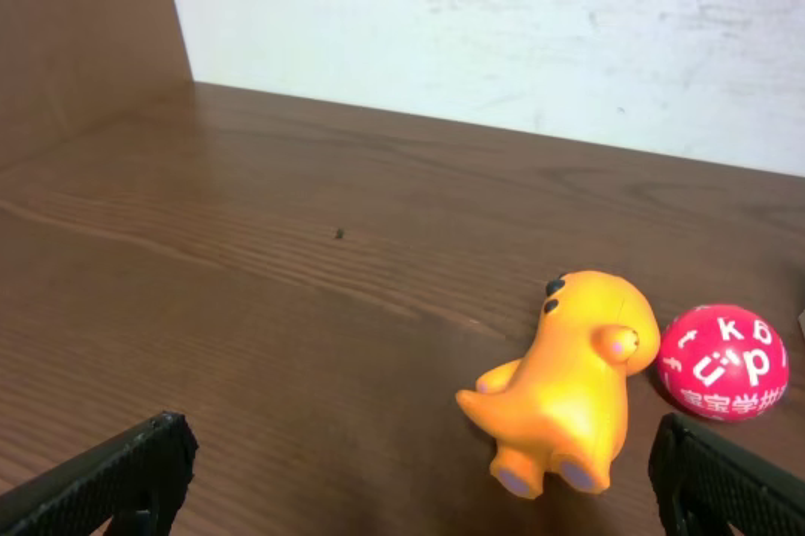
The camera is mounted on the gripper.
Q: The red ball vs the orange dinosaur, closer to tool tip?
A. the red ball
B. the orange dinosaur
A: B
